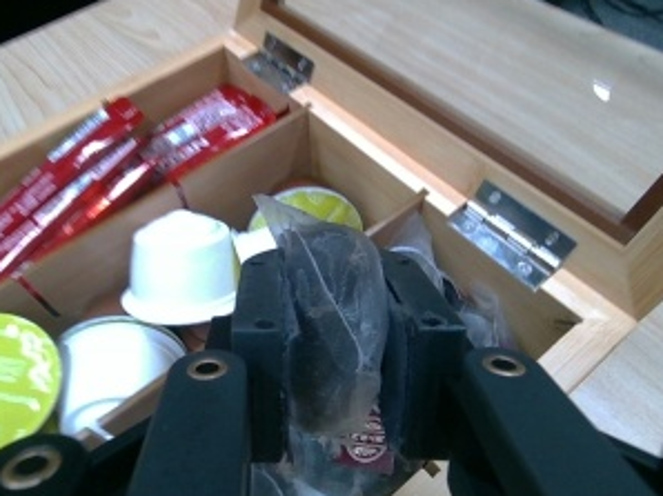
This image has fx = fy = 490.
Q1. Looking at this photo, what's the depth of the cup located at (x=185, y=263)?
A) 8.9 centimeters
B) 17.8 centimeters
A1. B) 17.8 centimeters

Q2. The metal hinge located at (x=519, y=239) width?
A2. 2.1 centimeters.

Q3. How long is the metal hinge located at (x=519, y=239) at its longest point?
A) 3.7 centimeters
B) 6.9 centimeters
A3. A) 3.7 centimeters

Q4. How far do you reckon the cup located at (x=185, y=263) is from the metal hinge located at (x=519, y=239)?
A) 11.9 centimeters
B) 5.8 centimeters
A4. A) 11.9 centimeters

